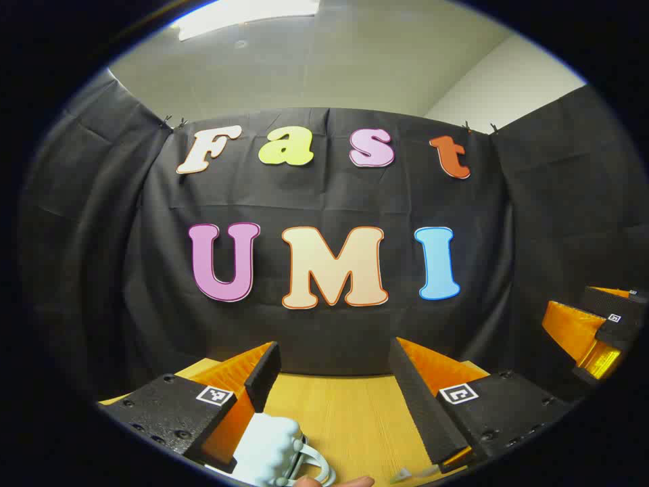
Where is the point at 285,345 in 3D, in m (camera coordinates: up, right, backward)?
(-0.406, -0.141, -0.673)

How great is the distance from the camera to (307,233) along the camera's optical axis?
69.2 cm

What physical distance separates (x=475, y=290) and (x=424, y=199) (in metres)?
0.437

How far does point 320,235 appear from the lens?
27.38 inches

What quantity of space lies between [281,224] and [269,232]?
5.0 cm

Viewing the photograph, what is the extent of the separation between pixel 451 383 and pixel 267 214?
72.2cm

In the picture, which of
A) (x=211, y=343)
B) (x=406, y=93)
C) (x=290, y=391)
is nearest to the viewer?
(x=290, y=391)

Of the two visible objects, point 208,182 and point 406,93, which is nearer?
point 208,182

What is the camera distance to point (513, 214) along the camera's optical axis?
623mm

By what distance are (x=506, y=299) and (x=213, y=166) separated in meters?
1.354

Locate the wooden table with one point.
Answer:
(343, 419)

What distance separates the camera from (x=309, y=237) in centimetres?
69.1

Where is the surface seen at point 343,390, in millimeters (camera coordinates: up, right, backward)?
(-548, 54, -555)

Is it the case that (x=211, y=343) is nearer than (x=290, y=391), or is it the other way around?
(x=290, y=391)

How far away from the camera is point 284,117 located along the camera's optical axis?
0.798 m

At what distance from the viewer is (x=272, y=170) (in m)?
0.744

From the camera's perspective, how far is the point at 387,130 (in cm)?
77.1

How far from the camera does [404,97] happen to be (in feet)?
5.506
